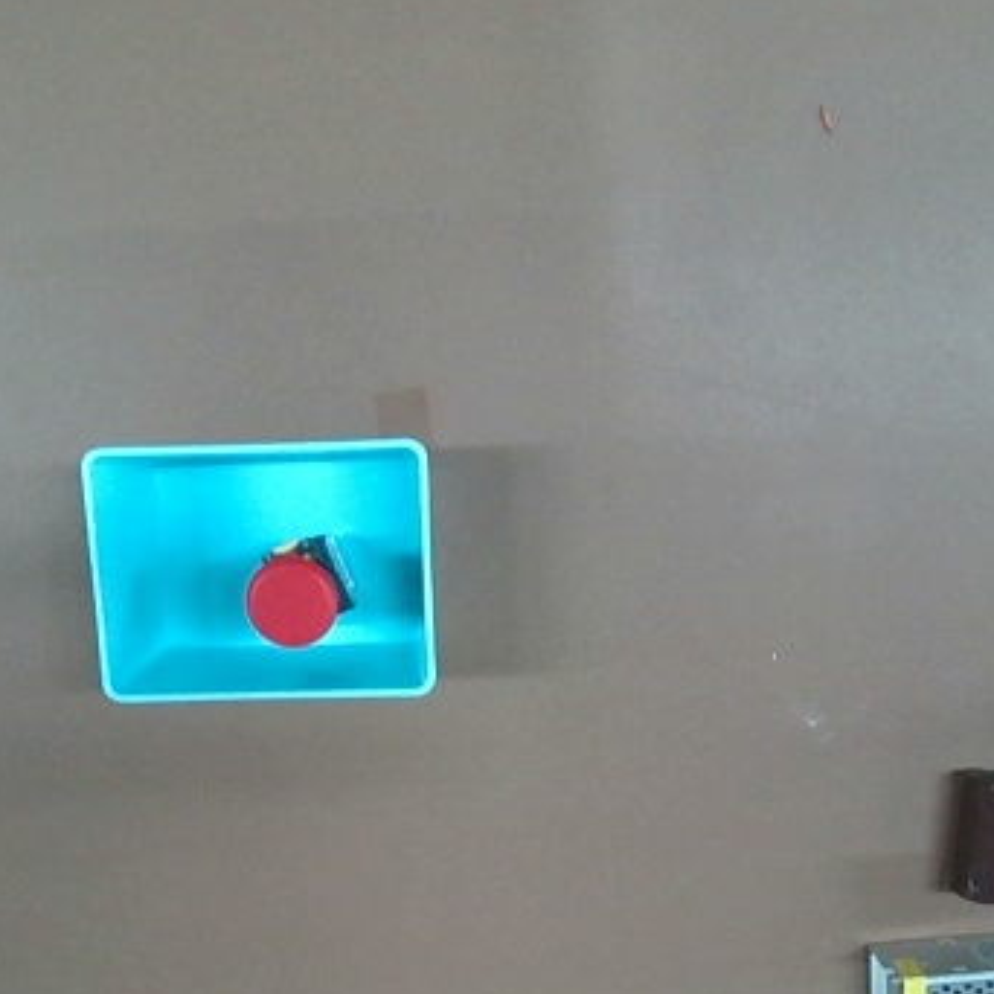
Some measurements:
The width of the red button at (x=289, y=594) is 37 mm.
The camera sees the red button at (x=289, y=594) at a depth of 467 mm.
